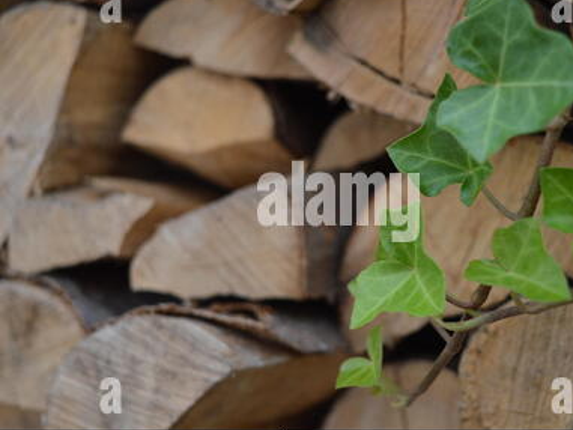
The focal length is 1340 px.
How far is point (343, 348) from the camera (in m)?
0.695
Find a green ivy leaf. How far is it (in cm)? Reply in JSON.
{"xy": [509, 75], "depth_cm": 48.5}
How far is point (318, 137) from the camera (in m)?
0.757
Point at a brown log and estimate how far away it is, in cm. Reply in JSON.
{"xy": [477, 233], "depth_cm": 63.7}
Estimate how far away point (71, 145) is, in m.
0.775
